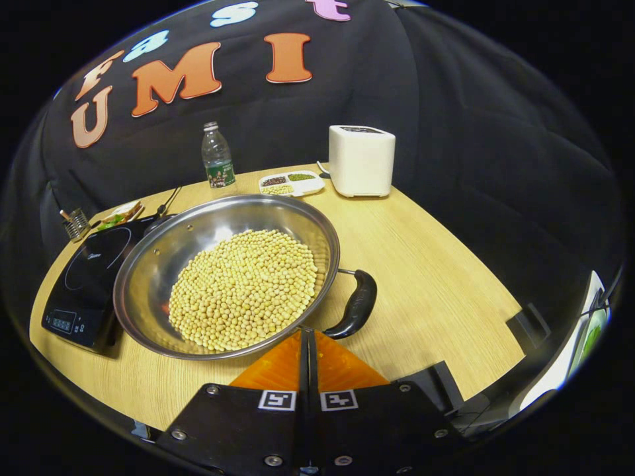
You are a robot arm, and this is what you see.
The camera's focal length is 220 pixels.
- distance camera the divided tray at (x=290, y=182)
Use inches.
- The camera is 20.4 in from the divided tray at (x=290, y=182).
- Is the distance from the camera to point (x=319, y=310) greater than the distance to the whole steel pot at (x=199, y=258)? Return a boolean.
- false
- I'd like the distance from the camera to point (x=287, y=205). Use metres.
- Looks like 0.312 m.
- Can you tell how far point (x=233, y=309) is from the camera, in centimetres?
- Roughly 21.4 cm.
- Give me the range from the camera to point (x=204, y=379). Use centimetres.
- 14.1 cm.
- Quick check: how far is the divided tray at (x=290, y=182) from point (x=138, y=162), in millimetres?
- About 663 mm.
